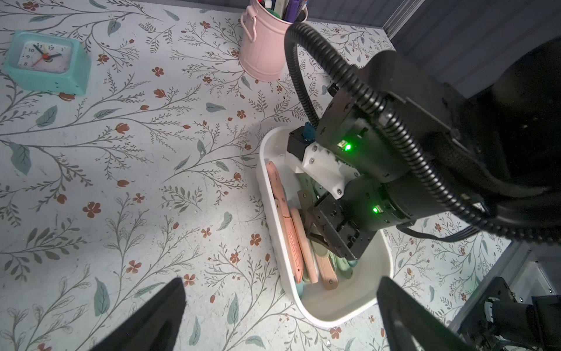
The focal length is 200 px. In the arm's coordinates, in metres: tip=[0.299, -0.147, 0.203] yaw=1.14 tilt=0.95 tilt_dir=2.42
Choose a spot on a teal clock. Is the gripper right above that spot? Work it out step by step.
Teal clock: pixel (47, 63)
Where the gripper would land: (227, 276)
Gap right in the picture ≈ -0.242 m
Gap up in the picture ≈ 0.221 m
Picture right, in the arm's axes = (cos(yaw), sin(yaw)) = (cos(1.14), sin(1.14)) = (0.418, 0.909)
Picture up, in the arm's axes = (-sin(yaw), cos(yaw)) = (-0.909, 0.418)
Move = gap right * picture right + gap up * picture up = -0.242 * (0.418, 0.909) + 0.221 * (-0.909, 0.418) = (-0.302, -0.128) m
Goal = tip + move = (0.299, -0.147) + (-0.302, -0.128) = (-0.003, -0.275) m
Length of the move = sqrt((-0.302)^2 + (-0.128)^2) = 0.328 m
Lined up (within 0.02 m)? 0.328 >= 0.02, so no
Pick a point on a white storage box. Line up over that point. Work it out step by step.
White storage box: pixel (328, 309)
Where the gripper would land: (227, 276)
Gap right in the picture ≈ 0.125 m
Gap up in the picture ≈ -0.036 m
Picture right, in the arm's axes = (cos(yaw), sin(yaw)) = (cos(1.14), sin(1.14)) = (0.418, 0.909)
Picture up, in the arm's axes = (-sin(yaw), cos(yaw)) = (-0.909, 0.418)
Move = gap right * picture right + gap up * picture up = 0.125 * (0.418, 0.909) + (-0.036) * (-0.909, 0.418) = (0.085, 0.099) m
Goal = tip + move = (0.299, -0.147) + (0.085, 0.099) = (0.384, -0.048) m
Length of the move = sqrt(0.085^2 + 0.099^2) = 0.130 m
Already lined up (within 0.02 m)? 0.130 >= 0.02, so no
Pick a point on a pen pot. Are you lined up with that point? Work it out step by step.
Pen pot: pixel (261, 51)
Where the gripper would land: (227, 276)
Gap right in the picture ≈ 0.014 m
Gap up in the picture ≈ 0.328 m
Picture right, in the arm's axes = (cos(yaw), sin(yaw)) = (cos(1.14), sin(1.14)) = (0.418, 0.909)
Picture up, in the arm's axes = (-sin(yaw), cos(yaw)) = (-0.909, 0.418)
Move = gap right * picture right + gap up * picture up = 0.014 * (0.418, 0.909) + 0.328 * (-0.909, 0.418) = (-0.292, 0.150) m
Goal = tip + move = (0.299, -0.147) + (-0.292, 0.150) = (0.007, 0.003) m
Length of the move = sqrt((-0.292)^2 + 0.150^2) = 0.328 m
Lined up (within 0.02 m)? 0.328 >= 0.02, so no
